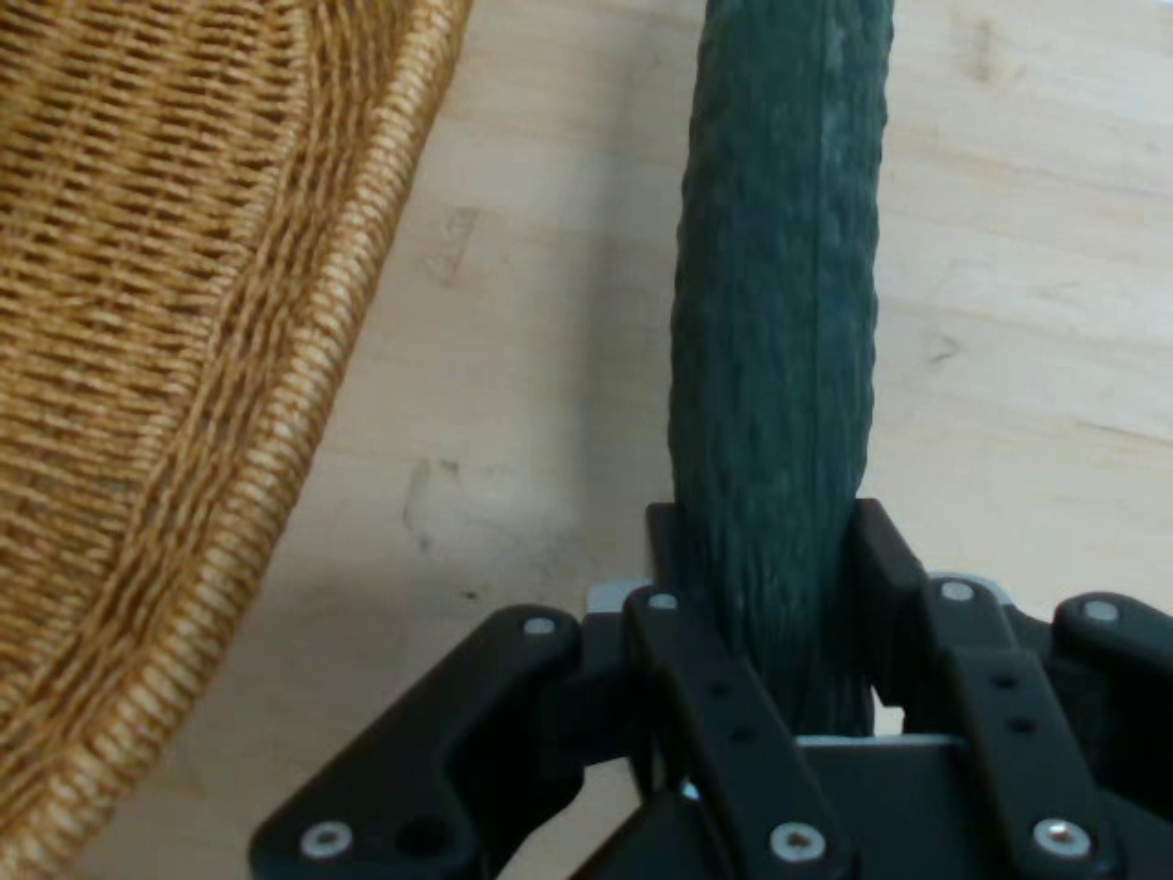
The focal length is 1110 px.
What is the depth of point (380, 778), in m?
0.111
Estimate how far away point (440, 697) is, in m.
0.127
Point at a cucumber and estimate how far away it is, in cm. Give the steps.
Location: (779, 351)
Edges: (672, 361), (873, 367)
Size in the image = sqrt((873 - 672)**2 + (367 - 361)**2) = 201 px
Actual size ~ 3.4 cm
Depth = focal length * actual size / size in the image = 1110 * 3.4 / 201 = 18.8 cm
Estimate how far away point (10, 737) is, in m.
0.221
